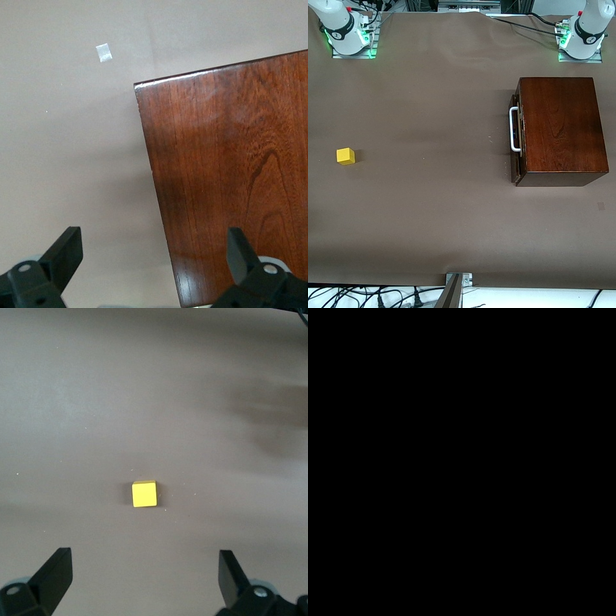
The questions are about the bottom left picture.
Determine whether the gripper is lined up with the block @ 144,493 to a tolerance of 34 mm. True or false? False.
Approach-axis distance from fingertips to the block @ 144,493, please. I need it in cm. 36.5 cm.
